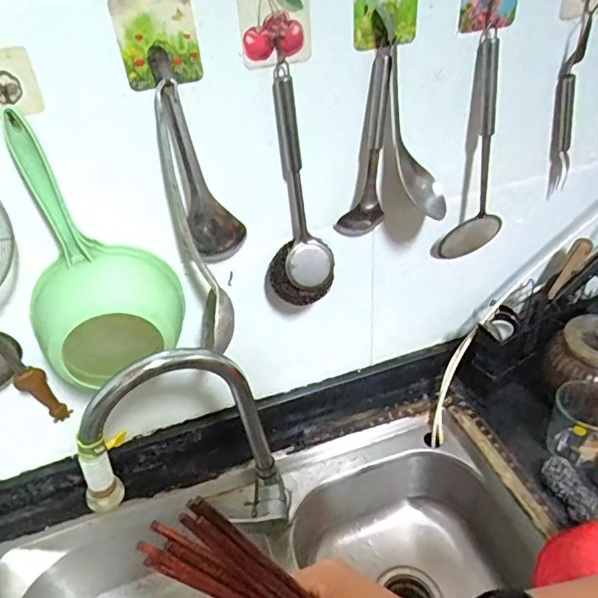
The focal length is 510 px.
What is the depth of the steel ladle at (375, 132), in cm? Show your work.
Opposite edges: (389, 45), (344, 236)
Physical size ≈ 24.3 cm
Apparent size = √((389 - 344)² + (236 - 45)²) = 196 px
Depth = focal length · physical size / apparent size = 510 · 24.3 / 196 = 63.2 cm
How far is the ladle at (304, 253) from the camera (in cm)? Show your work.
Opposite edges: (287, 63), (280, 297)
Physical size ≈ 28.3 cm
Apparent size = √((287 - 280)² + (297 - 63)²) = 234 px
Depth = focal length · physical size / apparent size = 510 · 28.3 / 234 = 61.7 cm
